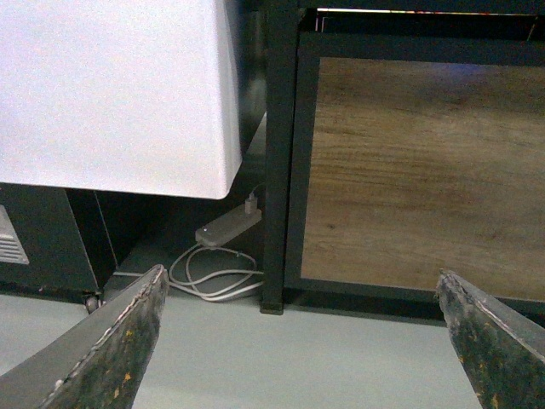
line length the surface at (477,384) to the surface at (117,313) (cm): 8.7
lens-to-surface at (117,313) distance (cm): 7.5
front-most of the surface at (403,142), the surface at (421,242): surface at (403,142)
the surface at (427,181) distance from lens (cm): 52.6
depth at the surface at (477,384) (cm): 8.3
closer to camera (the surface at (509,152) vs the surface at (292,319)): surface at (509,152)
